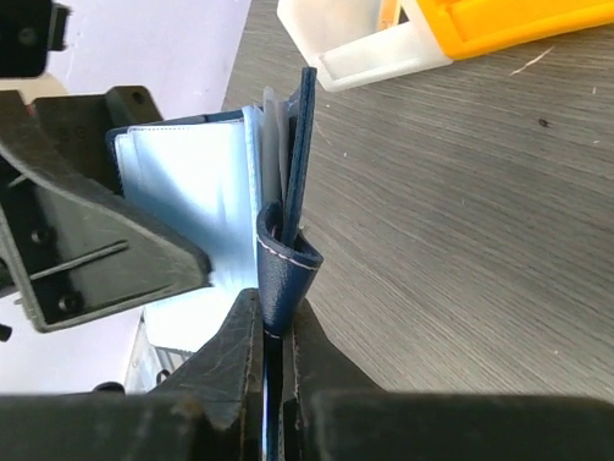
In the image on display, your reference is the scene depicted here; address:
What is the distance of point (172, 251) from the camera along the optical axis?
185mm

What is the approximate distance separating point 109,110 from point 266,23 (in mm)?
360

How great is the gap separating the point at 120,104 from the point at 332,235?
0.20 metres

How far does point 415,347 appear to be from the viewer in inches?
12.43

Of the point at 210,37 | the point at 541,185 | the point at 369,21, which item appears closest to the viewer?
the point at 541,185

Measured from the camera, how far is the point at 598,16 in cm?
21.7

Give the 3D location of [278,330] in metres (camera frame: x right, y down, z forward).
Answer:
(-0.006, 0.021, 0.111)

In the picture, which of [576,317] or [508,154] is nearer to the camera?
[576,317]

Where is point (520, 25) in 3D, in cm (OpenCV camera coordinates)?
(9.7, -9.3, 24.4)

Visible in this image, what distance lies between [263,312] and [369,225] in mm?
260

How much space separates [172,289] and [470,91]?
0.699 ft

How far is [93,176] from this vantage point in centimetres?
22.8

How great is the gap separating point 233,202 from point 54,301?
3.84 inches

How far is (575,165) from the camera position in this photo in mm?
249

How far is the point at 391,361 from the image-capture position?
1.088 feet

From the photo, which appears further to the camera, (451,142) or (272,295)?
(451,142)

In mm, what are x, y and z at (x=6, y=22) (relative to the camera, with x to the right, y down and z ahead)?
(-133, -92, 229)

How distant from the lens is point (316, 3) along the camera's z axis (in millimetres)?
368

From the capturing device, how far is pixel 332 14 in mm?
375

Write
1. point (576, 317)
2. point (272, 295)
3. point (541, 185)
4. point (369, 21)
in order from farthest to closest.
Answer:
point (369, 21) → point (541, 185) → point (576, 317) → point (272, 295)

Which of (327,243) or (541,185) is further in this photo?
(327,243)

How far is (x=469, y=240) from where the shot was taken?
29.4 cm

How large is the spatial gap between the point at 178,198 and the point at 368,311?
0.20 metres
